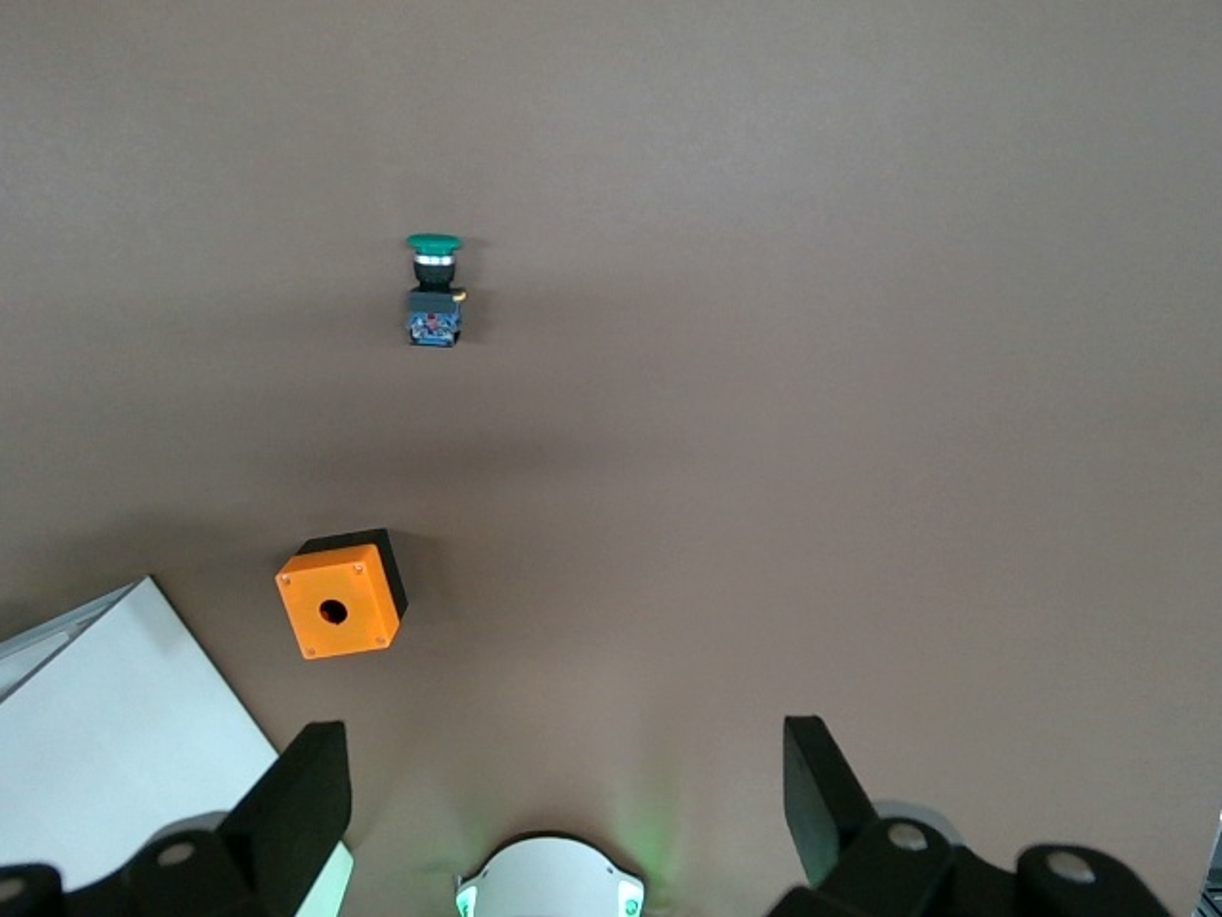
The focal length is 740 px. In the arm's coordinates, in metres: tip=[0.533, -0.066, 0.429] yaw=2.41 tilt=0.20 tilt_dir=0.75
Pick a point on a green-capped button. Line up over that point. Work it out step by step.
Green-capped button: pixel (426, 243)
Where the gripper would land: (604, 362)
Offset right in the picture: about -0.124 m
Offset up in the picture: about 0.093 m
Picture right, in the arm's axes = (cos(yaw), sin(yaw)) = (cos(2.41), sin(2.41)) = (-0.744, 0.668)
Picture up, in the arm's axes = (-sin(yaw), cos(yaw)) = (-0.668, -0.744)
Move = offset right * picture right + offset up * picture up = -0.124 * (-0.744, 0.668) + 0.093 * (-0.668, -0.744) = (0.030, -0.152) m
New position = tip + move = (0.533, -0.066) + (0.030, -0.152) = (0.563, -0.218) m
Length of the move = sqrt(0.030^2 + (-0.152)^2) = 0.155 m
Lined up before moving (within 0.02 m)? 0.155 >= 0.02, so no
